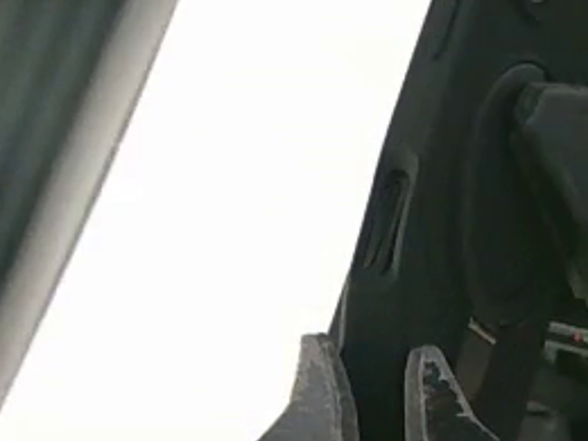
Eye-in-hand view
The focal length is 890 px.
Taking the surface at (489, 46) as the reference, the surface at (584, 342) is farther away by 6 cm.
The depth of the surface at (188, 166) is 91 cm.
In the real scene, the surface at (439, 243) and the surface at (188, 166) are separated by 76 cm, point to point.
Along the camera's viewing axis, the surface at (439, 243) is 16 cm out.
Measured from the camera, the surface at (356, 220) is 83 cm away.
